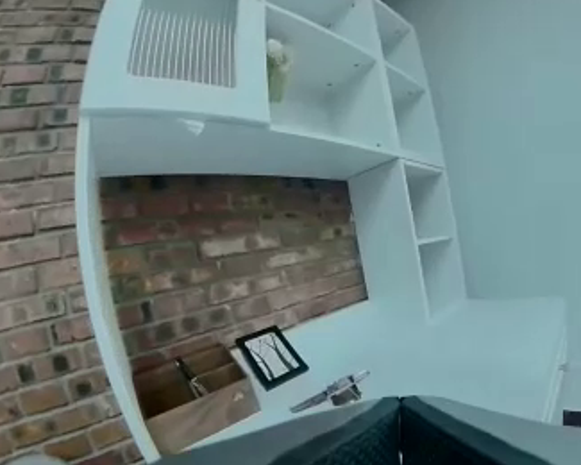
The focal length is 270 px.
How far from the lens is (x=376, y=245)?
0.828 m

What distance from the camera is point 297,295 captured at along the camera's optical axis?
2.764ft

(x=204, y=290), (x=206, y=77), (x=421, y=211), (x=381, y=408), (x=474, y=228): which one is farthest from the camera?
(x=421, y=211)

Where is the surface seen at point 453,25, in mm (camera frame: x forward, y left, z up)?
(891, -606, 934)

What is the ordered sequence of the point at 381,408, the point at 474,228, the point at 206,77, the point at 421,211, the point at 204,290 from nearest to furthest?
1. the point at 381,408
2. the point at 206,77
3. the point at 204,290
4. the point at 474,228
5. the point at 421,211

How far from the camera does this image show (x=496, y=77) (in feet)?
2.520

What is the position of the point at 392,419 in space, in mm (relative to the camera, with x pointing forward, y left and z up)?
(78, -32, -67)

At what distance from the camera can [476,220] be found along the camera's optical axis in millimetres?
836

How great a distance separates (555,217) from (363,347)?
81.1 centimetres

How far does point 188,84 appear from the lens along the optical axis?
43.1 cm

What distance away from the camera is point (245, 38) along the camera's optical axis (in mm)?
501

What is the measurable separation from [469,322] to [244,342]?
60.7 centimetres

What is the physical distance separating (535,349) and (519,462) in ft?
1.844

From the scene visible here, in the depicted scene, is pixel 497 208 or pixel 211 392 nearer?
pixel 211 392

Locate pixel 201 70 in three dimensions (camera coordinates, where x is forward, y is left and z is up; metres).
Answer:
(0.452, 0.163, 0.269)

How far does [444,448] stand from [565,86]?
1265 mm

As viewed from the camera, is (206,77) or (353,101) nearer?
(206,77)

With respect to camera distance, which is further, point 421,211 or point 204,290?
point 421,211

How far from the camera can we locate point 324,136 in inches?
23.18

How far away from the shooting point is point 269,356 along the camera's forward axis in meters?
0.621

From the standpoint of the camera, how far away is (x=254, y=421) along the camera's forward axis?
17.22 inches

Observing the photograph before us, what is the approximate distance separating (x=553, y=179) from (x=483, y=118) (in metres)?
0.352

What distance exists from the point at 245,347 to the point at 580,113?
4.404 ft
